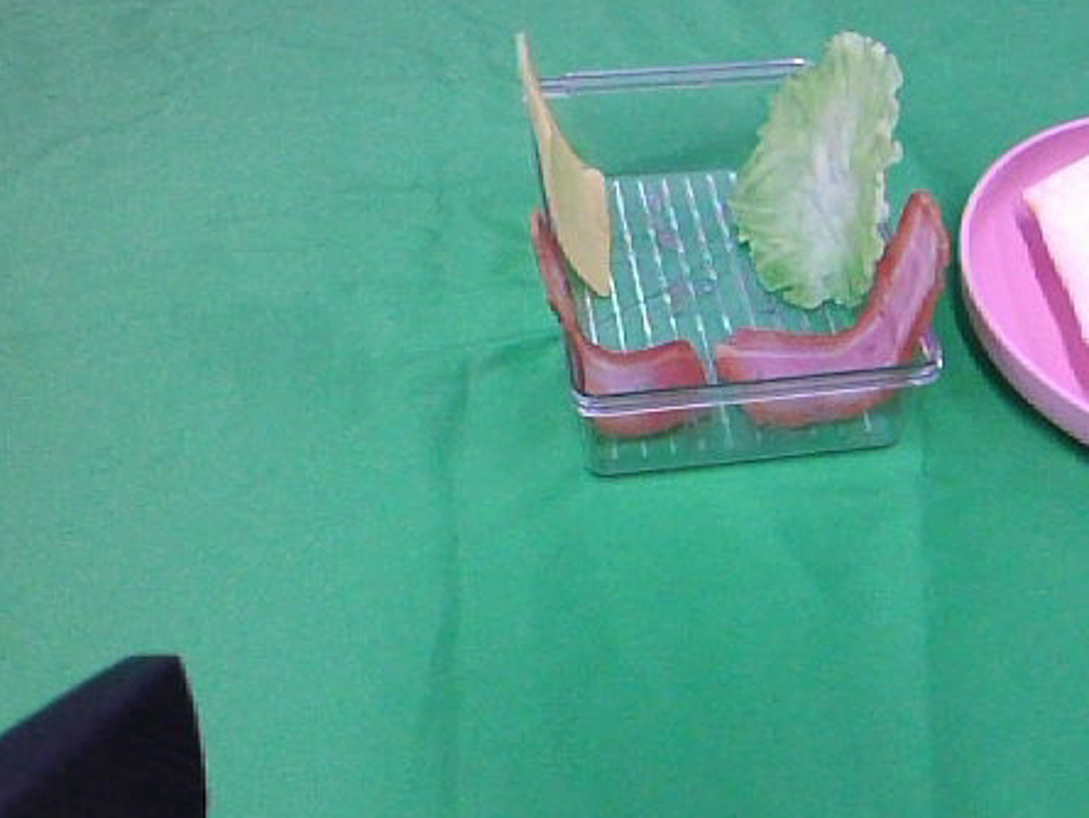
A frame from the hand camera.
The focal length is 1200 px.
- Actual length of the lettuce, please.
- 110 millimeters.
